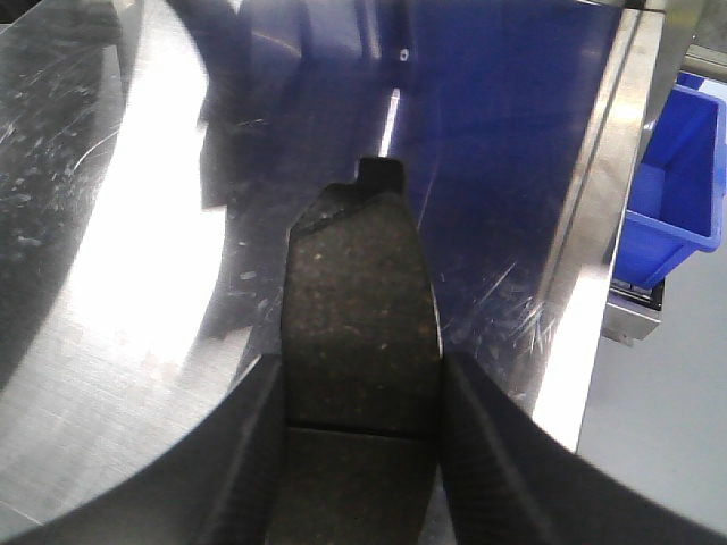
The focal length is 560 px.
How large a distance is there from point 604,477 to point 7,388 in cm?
35.1

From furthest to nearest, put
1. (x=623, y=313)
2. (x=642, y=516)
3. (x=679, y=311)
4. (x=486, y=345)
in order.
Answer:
(x=679, y=311) > (x=623, y=313) > (x=486, y=345) > (x=642, y=516)

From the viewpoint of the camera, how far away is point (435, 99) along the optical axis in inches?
17.85

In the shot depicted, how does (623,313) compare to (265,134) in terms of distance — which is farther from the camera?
(623,313)

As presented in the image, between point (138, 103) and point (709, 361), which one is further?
point (709, 361)

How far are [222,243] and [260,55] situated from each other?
211 millimetres

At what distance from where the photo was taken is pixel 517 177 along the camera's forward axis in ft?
1.298

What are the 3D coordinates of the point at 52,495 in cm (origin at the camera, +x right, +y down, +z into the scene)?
(-16.0, 12.5, 29.2)

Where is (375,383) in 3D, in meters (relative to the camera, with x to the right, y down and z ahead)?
(0.002, 0.026, 0.115)

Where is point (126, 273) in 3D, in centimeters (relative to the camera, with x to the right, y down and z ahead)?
(-15.7, 1.3, 37.4)

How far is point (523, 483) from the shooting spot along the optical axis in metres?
0.070

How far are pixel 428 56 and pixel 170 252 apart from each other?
273 millimetres

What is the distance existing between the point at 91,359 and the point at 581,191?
330mm

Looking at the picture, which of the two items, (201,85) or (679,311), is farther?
(679,311)

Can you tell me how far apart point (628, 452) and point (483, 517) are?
105.3 centimetres

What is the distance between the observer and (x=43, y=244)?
1.283ft

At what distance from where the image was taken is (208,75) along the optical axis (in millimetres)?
493

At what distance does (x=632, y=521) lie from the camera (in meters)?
0.061

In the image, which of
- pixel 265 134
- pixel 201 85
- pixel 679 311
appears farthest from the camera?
pixel 679 311

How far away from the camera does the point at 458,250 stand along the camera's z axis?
14.34 inches

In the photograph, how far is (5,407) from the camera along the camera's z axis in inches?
12.64

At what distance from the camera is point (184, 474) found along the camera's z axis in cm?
7.3

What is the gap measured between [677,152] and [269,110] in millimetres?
1020
